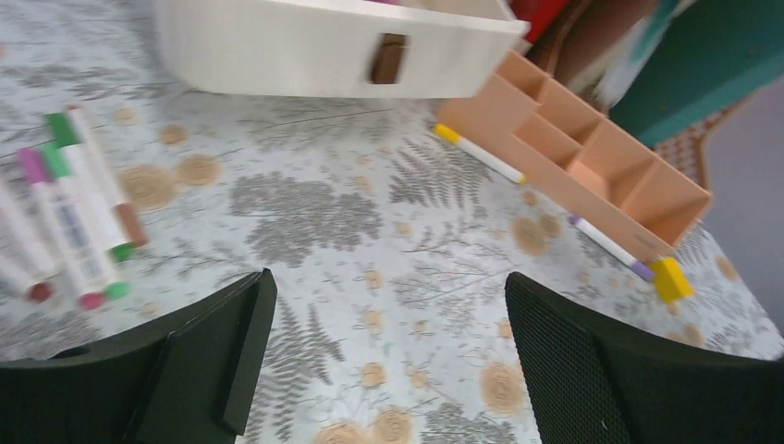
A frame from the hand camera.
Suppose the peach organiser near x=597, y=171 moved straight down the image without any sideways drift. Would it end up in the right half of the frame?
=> yes
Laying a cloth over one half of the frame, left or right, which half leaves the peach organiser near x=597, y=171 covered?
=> right
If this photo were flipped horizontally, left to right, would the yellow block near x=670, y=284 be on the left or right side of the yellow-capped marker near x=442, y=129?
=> left
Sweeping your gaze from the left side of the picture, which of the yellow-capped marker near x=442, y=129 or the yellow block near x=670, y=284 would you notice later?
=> the yellow block
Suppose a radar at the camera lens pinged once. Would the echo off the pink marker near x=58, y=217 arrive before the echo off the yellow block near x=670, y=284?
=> yes
